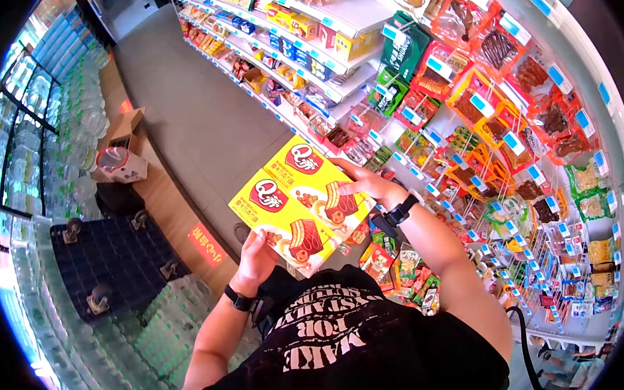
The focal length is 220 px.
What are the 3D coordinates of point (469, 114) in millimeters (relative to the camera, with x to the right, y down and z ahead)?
(664, -333, 707)

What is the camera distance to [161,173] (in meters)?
1.501

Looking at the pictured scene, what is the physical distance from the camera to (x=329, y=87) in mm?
1007

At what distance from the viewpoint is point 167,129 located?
181.2cm

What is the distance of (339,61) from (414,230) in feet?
2.399

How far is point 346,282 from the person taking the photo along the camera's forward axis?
2.499 feet

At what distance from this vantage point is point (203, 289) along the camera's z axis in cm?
118.0

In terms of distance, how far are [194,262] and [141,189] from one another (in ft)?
2.620

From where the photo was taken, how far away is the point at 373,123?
120.8cm

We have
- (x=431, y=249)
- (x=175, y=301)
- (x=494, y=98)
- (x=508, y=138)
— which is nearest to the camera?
(x=431, y=249)

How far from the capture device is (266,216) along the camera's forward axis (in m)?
0.437

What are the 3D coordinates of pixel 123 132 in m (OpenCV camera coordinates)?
(-1.810, -0.565, 1.462)

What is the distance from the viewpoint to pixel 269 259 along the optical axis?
0.471 m

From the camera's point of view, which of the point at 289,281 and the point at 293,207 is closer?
the point at 293,207

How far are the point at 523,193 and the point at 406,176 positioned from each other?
2.695 ft

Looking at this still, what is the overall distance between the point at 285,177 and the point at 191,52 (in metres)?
3.303

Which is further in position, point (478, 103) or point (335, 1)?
point (335, 1)

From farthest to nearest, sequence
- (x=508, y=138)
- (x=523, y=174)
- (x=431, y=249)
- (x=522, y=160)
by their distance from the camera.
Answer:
(x=523, y=174), (x=522, y=160), (x=508, y=138), (x=431, y=249)

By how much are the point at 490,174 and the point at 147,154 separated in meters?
2.390

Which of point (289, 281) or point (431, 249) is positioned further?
point (289, 281)

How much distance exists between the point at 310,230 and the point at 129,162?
1.634 m

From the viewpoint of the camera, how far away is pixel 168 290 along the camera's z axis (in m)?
0.918

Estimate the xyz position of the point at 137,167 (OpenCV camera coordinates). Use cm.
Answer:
(-139.8, -20.1, 133.6)
